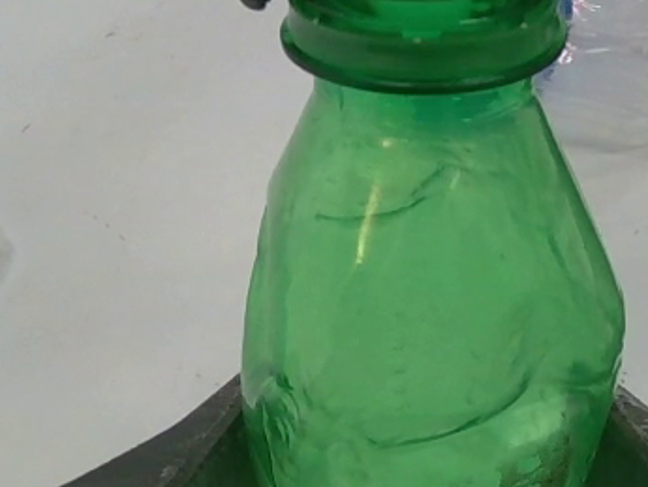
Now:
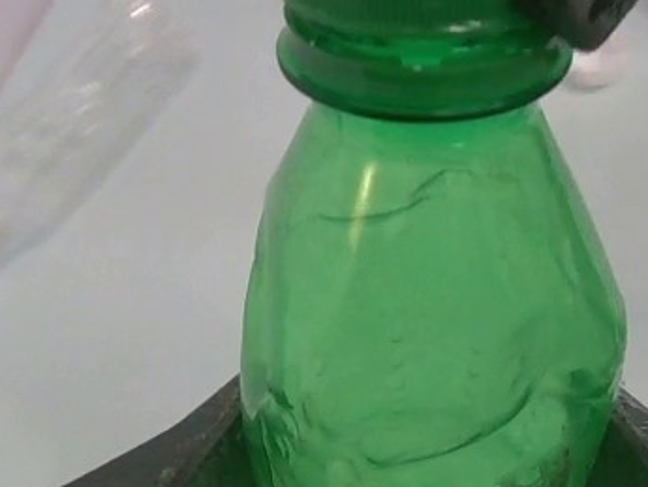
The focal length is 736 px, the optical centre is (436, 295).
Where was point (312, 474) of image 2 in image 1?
moved
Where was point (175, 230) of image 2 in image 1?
[22, 419]
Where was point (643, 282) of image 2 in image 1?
hidden
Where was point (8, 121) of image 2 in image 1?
out of view
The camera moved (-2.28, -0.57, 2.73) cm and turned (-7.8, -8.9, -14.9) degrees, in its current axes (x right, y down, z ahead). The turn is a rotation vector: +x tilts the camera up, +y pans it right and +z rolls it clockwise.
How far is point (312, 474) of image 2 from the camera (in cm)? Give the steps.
In image 1: it moved, so can't triangulate
Depth by eye ≈ 10.3 cm
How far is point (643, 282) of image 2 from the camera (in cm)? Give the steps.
In image 1: hidden, so can't triangulate
Depth by eye ≈ 33.1 cm
